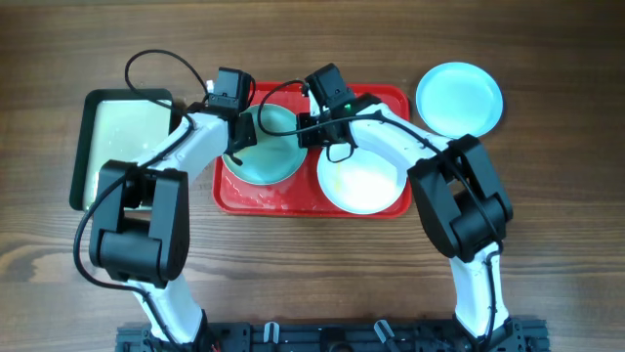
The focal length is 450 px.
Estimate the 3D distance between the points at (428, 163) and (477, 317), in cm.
26.9
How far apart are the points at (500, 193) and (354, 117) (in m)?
0.24
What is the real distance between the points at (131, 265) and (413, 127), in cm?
38.6
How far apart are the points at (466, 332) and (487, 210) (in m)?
0.26
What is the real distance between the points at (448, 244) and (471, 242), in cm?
2.8
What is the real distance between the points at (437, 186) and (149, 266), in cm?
33.1
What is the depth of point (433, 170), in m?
0.51
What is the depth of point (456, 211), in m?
0.52
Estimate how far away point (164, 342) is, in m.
0.67
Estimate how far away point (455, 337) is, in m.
0.71
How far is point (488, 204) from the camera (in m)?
0.53
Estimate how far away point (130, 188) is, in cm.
51.1
